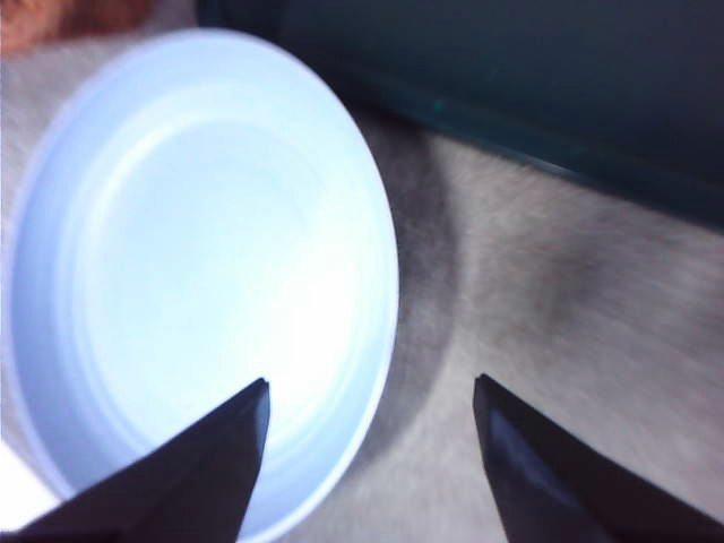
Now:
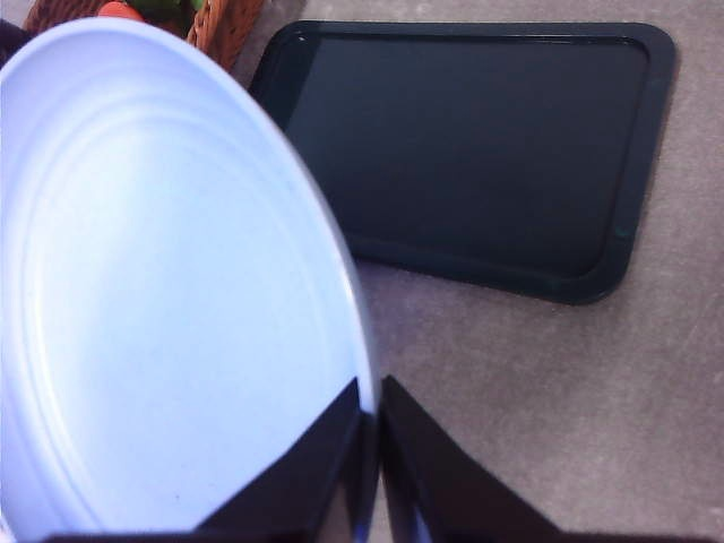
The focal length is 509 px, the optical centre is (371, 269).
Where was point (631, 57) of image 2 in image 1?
out of view
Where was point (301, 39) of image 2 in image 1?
out of view
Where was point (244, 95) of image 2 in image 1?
moved
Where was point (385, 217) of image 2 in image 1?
[483, 57]
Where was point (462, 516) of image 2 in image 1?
on the gripper
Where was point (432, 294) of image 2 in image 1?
[549, 209]
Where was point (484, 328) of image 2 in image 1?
[637, 284]
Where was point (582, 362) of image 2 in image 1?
out of view
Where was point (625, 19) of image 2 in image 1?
out of view
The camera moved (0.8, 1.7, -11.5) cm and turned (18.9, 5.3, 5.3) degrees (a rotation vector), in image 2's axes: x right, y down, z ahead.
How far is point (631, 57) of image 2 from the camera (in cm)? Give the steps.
In image 1: out of view, so can't triangulate
Estimated depth ≈ 27.9 cm
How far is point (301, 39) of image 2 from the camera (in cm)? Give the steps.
In image 1: out of view, so can't triangulate
Estimated depth ≈ 37.5 cm
